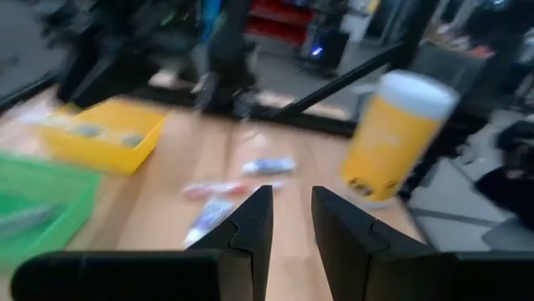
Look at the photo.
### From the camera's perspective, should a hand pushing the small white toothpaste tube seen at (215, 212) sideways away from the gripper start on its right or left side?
Right

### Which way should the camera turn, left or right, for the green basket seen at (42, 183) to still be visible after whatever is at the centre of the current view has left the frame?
Left

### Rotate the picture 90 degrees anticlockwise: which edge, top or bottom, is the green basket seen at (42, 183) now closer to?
Bottom

